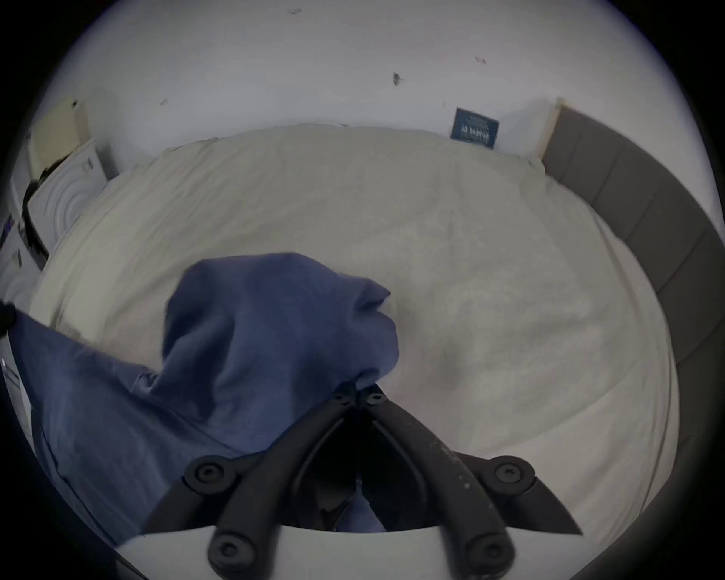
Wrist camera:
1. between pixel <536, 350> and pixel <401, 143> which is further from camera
pixel <401, 143>
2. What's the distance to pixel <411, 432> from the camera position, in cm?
6.1 centimeters
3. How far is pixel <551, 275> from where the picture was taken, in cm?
18.3 centimeters
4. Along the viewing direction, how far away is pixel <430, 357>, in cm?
13.3 centimeters
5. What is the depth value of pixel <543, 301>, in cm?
16.2 centimeters
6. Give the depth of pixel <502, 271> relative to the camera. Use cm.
18.0 centimeters
